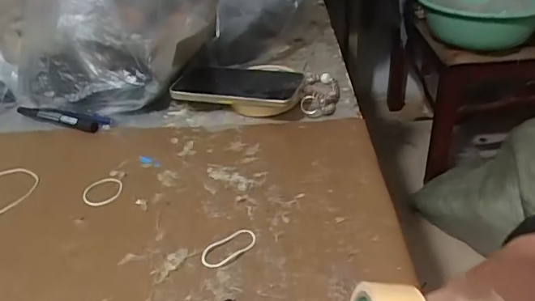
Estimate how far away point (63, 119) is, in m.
0.57
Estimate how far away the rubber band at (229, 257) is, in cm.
39.3
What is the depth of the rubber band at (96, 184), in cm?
46.8
